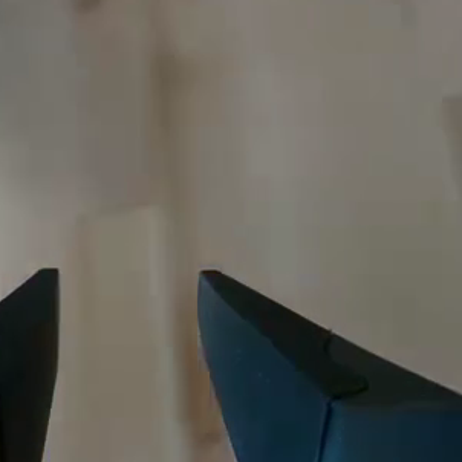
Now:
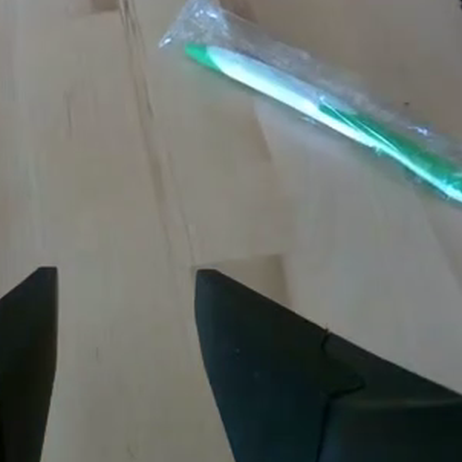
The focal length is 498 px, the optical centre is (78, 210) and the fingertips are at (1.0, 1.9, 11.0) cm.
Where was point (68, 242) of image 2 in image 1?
[293, 101]
